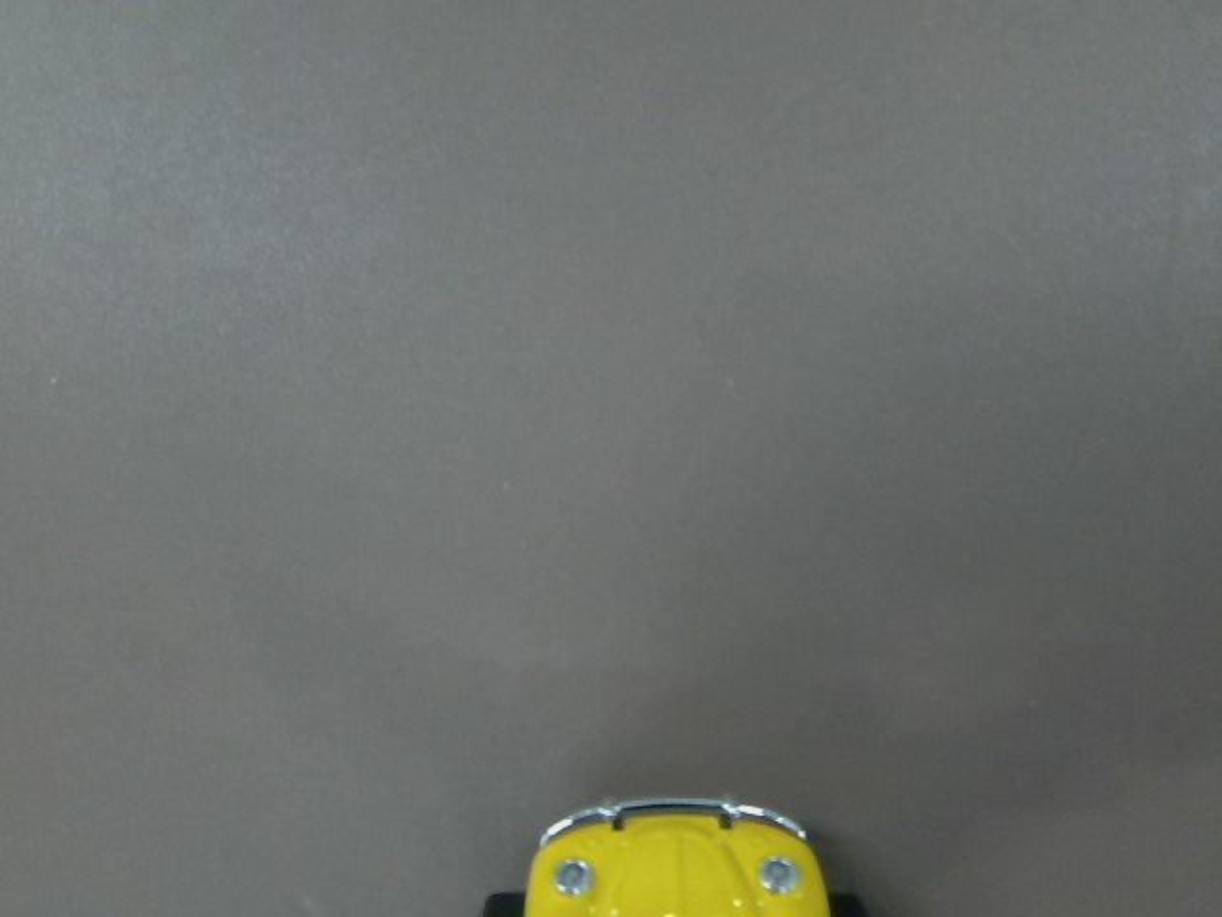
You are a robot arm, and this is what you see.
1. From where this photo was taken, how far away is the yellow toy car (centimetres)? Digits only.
13.7
